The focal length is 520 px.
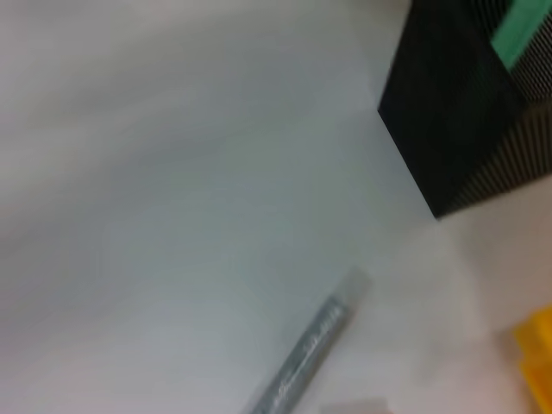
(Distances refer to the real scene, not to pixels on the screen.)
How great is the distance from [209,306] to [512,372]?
0.148 m

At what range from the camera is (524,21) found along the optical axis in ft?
0.651

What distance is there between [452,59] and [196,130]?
0.472 ft

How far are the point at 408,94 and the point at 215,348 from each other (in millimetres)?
152

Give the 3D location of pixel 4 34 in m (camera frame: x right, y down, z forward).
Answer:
(-0.164, -0.103, 0.311)

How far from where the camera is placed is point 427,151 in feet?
0.831

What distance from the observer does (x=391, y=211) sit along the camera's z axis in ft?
0.903

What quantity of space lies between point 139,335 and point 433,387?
141mm

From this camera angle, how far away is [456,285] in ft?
0.860

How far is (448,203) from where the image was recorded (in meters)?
0.255

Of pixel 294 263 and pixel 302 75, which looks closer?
pixel 294 263

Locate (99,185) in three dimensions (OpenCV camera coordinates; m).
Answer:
(-0.097, -0.012, 0.279)

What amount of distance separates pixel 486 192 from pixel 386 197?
0.049 metres

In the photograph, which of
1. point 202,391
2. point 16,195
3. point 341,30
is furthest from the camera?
point 341,30

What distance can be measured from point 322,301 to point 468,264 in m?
0.077

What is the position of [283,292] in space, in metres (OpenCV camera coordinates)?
(0.001, 0.042, 0.260)

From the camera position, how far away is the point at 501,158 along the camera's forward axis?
0.213 m

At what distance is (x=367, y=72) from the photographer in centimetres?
30.4

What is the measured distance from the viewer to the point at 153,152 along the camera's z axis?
0.938 ft

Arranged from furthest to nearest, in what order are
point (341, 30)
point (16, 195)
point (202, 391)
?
point (341, 30) > point (16, 195) > point (202, 391)

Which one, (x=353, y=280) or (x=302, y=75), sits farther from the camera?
(x=302, y=75)

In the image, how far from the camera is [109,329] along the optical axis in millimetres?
253

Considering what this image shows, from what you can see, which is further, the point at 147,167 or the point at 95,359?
the point at 147,167
